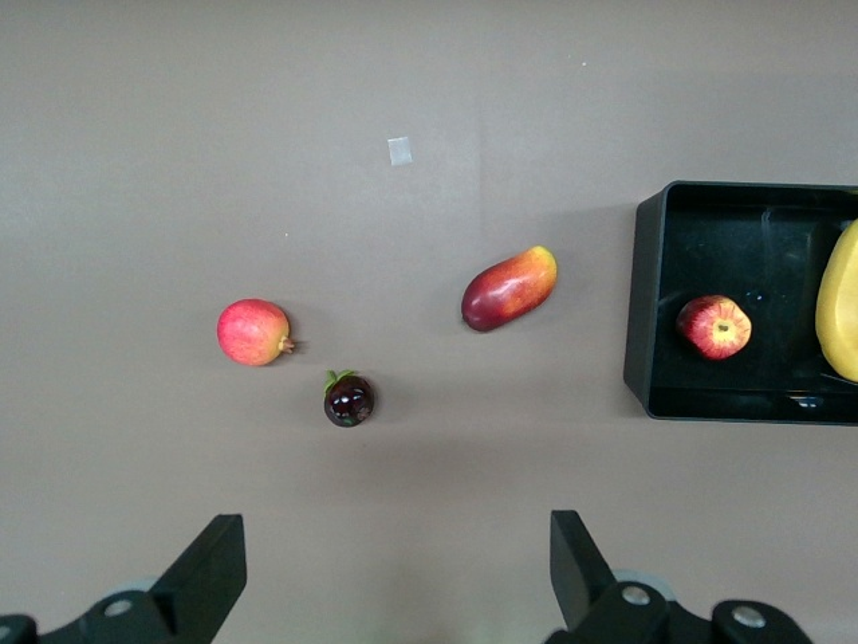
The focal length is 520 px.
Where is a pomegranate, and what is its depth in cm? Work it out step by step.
Pixel: (252, 332)
Edge pixels: (217, 332), (290, 332)
Size in the image = 290 - 217 = 73 px
True size: about 7.8 cm
Distance from the camera = focal length * true size / size in the image = 520 * 7.8 / 73 = 55.6 cm
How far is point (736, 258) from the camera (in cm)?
60.5
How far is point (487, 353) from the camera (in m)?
0.631
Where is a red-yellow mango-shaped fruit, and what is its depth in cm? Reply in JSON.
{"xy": [510, 286], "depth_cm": 56.3}
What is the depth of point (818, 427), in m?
0.634
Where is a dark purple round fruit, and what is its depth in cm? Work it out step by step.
Pixel: (347, 399)
Edge pixels: (349, 373), (349, 427)
Size in the image = 427 - 373 = 54 px
True size: about 6.1 cm
Distance from the camera = focal length * true size / size in the image = 520 * 6.1 / 54 = 58.7 cm
